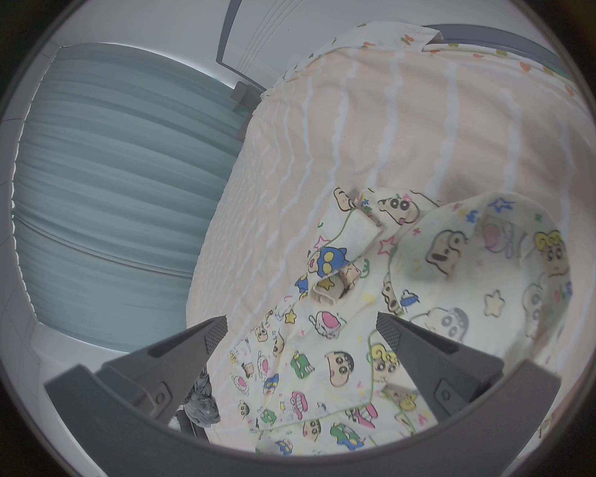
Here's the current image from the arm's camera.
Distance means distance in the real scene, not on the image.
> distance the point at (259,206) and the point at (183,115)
approx. 1242 millimetres
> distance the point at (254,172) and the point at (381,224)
approx. 537 millimetres
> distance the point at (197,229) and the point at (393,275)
approx. 1557 millimetres
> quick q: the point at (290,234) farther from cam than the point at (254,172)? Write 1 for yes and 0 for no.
0
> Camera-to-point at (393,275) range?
approx. 152 millimetres
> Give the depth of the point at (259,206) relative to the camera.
approx. 461 millimetres
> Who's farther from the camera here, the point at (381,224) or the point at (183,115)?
the point at (183,115)
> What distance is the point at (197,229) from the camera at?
approx. 1327 millimetres
